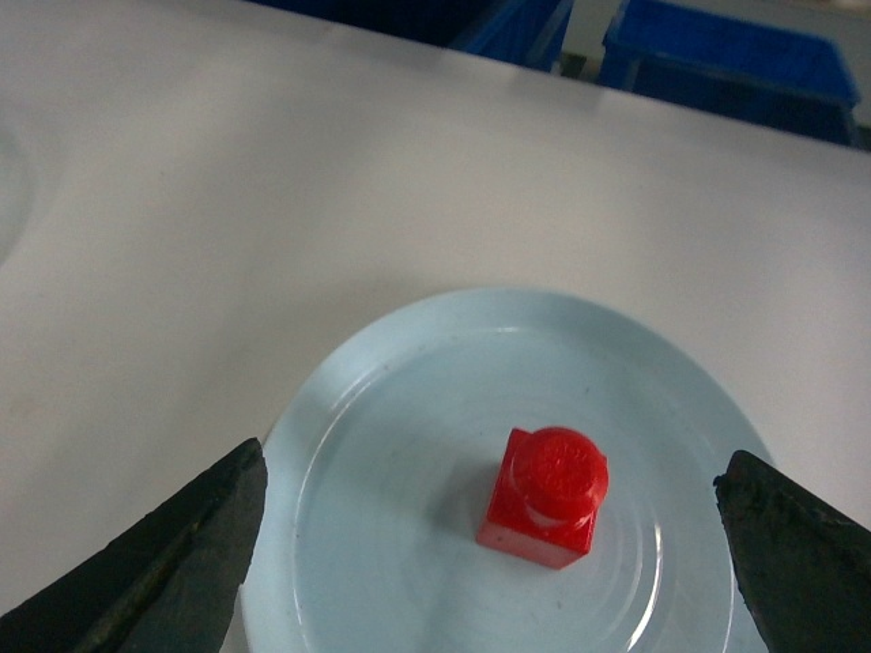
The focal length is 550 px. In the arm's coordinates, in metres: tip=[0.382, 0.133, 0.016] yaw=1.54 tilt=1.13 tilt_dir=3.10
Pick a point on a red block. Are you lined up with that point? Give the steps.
Red block: pixel (547, 493)
Where the gripper would land if lowered vertically: (464, 575)
Error right in the picture: about 0.021 m
Error up in the picture: about 0.012 m
Picture right, in the arm's axes = (cos(yaw), sin(yaw)) = (cos(1.54), sin(1.54)) = (0.031, 1.000)
Picture up, in the arm's axes = (-sin(yaw), cos(yaw)) = (-1.000, 0.031)
Move = error right * picture right + error up * picture up = 0.021 * (0.031, 1.000) + 0.012 * (-1.000, 0.031) = (-0.011, 0.021) m
New position = tip + move = (0.382, 0.133) + (-0.011, 0.021) = (0.371, 0.154) m
Distance to move = sqrt((-0.011)^2 + 0.021^2) = 0.024 m
Lined up (within 0.02 m)? 0.024 >= 0.02, so no
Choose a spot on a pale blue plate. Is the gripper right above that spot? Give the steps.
Pale blue plate: pixel (395, 449)
Where the gripper would land if lowered vertically: (464, 575)
Error right in the picture: about -0.026 m
Error up in the picture: about 0.044 m
Picture right, in the arm's axes = (cos(yaw), sin(yaw)) = (cos(1.54), sin(1.54)) = (0.031, 1.000)
Picture up, in the arm's axes = (-sin(yaw), cos(yaw)) = (-1.000, 0.031)
Move = error right * picture right + error up * picture up = -0.026 * (0.031, 1.000) + 0.044 * (-1.000, 0.031) = (-0.045, -0.025) m
New position = tip + move = (0.382, 0.133) + (-0.045, -0.025) = (0.337, 0.108) m
Distance to move = sqrt((-0.045)^2 + (-0.025)^2) = 0.051 m
Lined up (within 0.02 m)? 0.051 >= 0.02, so no
